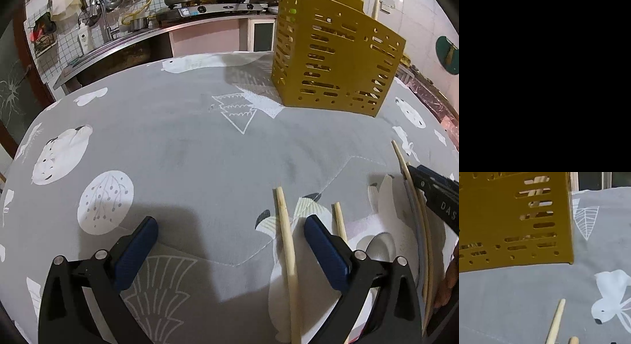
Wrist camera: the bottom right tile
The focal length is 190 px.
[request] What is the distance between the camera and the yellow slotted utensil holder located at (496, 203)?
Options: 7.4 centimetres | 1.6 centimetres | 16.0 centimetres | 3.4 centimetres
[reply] 16.0 centimetres
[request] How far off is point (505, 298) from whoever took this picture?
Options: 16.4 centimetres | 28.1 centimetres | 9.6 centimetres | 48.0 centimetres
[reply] 16.4 centimetres
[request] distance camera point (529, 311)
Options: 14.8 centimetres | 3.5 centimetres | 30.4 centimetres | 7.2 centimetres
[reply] 14.8 centimetres
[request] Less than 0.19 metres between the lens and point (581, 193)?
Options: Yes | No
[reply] No
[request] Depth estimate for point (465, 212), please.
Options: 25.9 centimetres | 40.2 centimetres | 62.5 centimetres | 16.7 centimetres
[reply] 16.7 centimetres
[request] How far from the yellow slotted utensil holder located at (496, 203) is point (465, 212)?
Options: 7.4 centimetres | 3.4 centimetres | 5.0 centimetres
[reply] 3.4 centimetres
